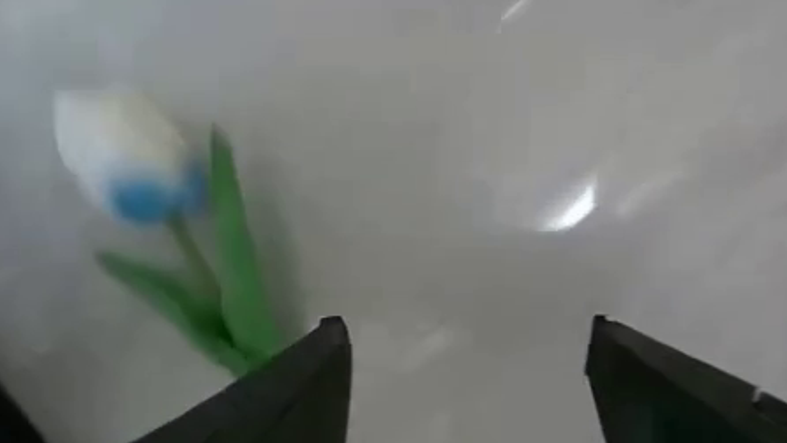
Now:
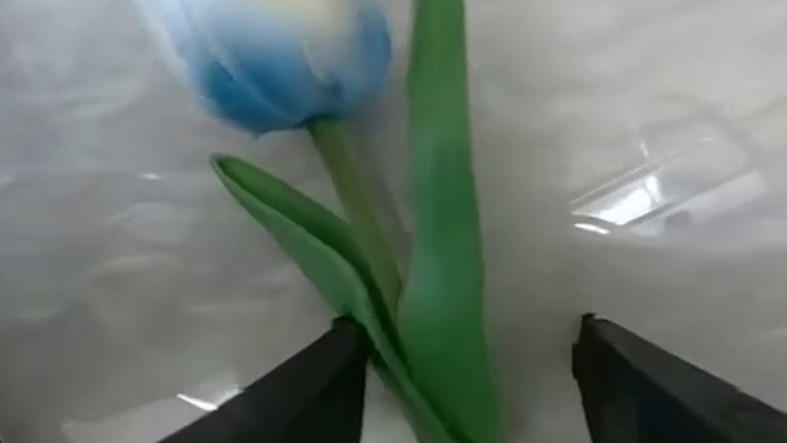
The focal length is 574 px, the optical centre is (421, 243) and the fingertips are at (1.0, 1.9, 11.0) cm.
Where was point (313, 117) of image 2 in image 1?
[172, 216]
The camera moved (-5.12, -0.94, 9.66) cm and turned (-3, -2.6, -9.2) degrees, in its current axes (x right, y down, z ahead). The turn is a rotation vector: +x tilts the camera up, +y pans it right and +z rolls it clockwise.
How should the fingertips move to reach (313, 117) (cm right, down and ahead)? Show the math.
Same point in image 1: (172, 216)
Lens distortion: small
Corrected for the turn = (172, 216) rotated by (3, 2.6, 9.2) degrees = (211, 150)
Shift in x = 211 - 313 = -102 px
Pixels from centre = 211 - 421 = -210 px
Depth = (focal length * move right - pixels from centre * move ahead) / shift = (574 * (-5.12) - (-210) * 9.66) / (-102) = (-2938.88 - (-2028.6)) / (-102) = -910.28 / (-102) = 8.9 cm
Right of the camera = (x - centre x) * depth / focal length = (313 - 421) * 8.9 / 574 = -1.7 cm
Down from the camera = (y - centre y) * depth / focal length = (117 - 243) * 8.9 / 574 = -2.0 cm
From the fingertips = (right, down, depth) - fingertips = (-1.7, -2.0, 8.9) - (1.0, 1.9, 11.0) = (-2.7, -3.9, -2.1) cm
Between the fingers? no
